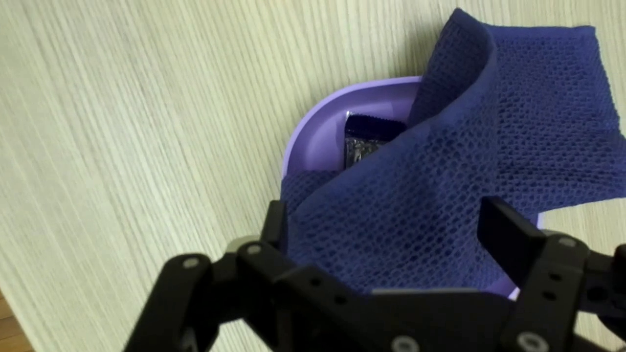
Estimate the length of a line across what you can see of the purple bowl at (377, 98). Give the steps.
Real size ≈ 10.1 cm
Edges: (282, 171), (410, 76)
Size in the image = √((410 − 282)² + (171 − 76)²) = 159 px
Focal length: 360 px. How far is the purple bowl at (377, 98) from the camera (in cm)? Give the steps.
Distance = focal length × real size ÷ size in the image = 360 × 10.1 ÷ 159 = 22.9 cm
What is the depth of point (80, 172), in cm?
24.9
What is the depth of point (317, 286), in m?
0.088
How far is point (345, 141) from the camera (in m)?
0.249
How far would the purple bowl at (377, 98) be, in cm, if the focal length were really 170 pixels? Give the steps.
Distance = focal length × real size ÷ size in the image = 170 × 10.1 ÷ 159 = 10.8 cm
